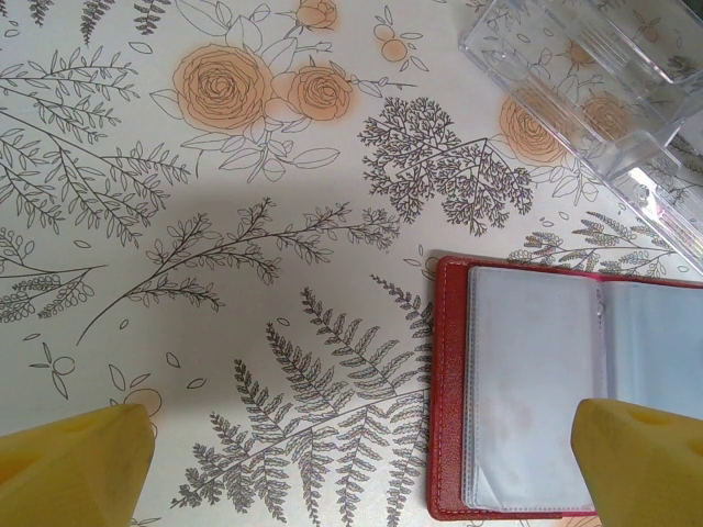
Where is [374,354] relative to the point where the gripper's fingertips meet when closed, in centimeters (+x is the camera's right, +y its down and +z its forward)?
(0.6, 0.2, 8.0)

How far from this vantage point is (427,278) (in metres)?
0.184

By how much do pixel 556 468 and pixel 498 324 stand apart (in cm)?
6.1

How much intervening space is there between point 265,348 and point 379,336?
0.151ft

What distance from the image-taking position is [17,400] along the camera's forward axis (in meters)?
0.146

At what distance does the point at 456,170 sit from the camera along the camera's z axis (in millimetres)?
195

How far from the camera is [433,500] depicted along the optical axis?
0.541ft

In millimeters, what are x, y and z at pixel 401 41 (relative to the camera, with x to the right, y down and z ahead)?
(22, -105, 201)

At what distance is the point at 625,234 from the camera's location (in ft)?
0.685

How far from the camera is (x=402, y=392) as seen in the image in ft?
0.570

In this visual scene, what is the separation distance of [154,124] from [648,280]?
236 mm

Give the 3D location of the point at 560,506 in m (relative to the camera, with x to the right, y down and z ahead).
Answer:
(0.082, 0.097, 0.169)

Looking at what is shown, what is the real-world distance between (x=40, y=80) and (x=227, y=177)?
80 millimetres

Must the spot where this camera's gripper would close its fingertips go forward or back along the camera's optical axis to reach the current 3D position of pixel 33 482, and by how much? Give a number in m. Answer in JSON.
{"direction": "back", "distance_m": 0.032}

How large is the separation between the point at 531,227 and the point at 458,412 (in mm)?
91

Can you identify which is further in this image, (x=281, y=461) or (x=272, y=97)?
(x=272, y=97)

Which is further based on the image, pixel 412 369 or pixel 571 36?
pixel 571 36

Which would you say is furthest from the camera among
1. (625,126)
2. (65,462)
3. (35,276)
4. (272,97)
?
(625,126)

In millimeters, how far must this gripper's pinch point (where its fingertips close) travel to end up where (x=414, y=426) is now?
88

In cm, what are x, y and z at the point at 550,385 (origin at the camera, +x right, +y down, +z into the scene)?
(8.3, 5.1, 17.9)

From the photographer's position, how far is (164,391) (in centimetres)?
15.6

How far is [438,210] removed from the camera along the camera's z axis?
0.625 ft

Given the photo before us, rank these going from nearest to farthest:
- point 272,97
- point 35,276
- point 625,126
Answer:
point 35,276 → point 272,97 → point 625,126

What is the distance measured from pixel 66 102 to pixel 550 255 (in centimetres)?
21.5

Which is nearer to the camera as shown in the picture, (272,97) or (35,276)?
(35,276)

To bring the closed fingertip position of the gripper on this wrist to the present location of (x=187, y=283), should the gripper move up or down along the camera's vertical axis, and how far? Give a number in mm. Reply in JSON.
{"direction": "up", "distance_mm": 27}

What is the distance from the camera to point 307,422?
0.540ft
